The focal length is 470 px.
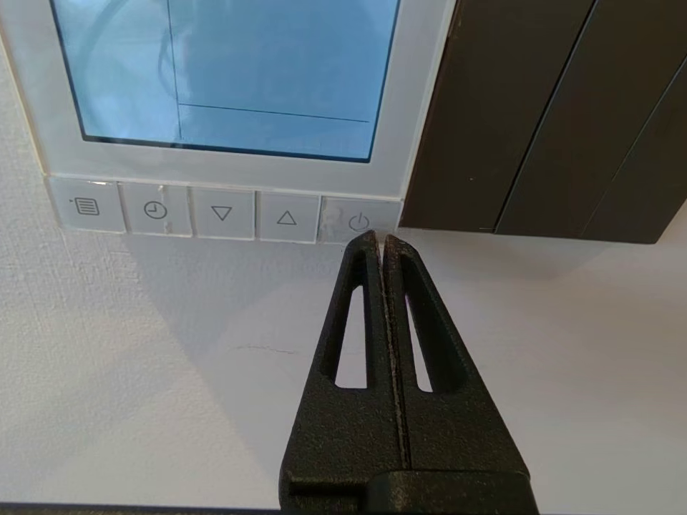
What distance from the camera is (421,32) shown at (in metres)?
0.092

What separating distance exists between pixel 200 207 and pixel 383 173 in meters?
0.045

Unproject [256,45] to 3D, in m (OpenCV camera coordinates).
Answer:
(-0.017, -0.041, 0.089)

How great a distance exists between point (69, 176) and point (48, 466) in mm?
153

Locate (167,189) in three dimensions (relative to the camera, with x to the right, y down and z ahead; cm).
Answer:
(-4.2, -1.6, 11.0)

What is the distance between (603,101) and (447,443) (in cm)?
9.1

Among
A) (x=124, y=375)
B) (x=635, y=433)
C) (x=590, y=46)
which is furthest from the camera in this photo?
(x=635, y=433)

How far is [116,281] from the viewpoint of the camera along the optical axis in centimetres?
14.5

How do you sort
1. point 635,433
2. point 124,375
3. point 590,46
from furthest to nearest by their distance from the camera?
point 635,433 > point 124,375 > point 590,46

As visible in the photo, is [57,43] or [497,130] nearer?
[57,43]

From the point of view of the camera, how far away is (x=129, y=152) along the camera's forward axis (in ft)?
0.333

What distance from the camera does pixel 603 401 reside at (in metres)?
0.211

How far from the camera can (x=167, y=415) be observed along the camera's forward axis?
182 millimetres

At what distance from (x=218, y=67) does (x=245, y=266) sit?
6.8 cm

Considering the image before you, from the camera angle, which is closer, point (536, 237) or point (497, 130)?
point (497, 130)

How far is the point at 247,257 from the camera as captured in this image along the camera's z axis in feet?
0.469

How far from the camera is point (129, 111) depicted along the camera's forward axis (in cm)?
9.5

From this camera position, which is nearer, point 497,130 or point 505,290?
point 497,130

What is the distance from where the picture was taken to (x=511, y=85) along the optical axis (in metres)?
0.108

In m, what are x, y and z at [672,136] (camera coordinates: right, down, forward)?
(0.086, -0.032, 0.120)

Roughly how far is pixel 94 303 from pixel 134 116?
0.259 ft

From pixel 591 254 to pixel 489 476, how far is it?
111 millimetres

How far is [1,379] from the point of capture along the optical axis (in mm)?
163
